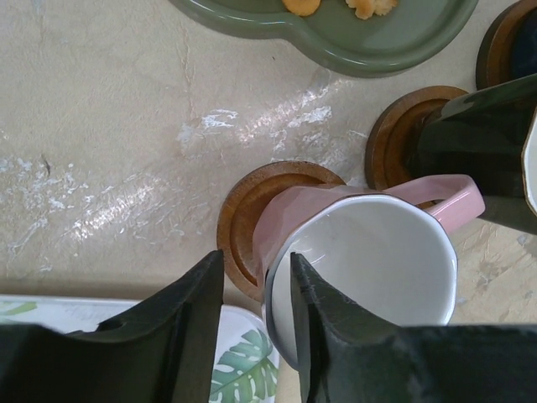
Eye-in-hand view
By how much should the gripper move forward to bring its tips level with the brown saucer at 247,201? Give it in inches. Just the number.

3

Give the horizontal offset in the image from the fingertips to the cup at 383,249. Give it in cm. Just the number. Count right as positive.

6

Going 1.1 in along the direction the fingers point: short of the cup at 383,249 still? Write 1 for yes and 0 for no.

0

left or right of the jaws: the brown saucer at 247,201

left

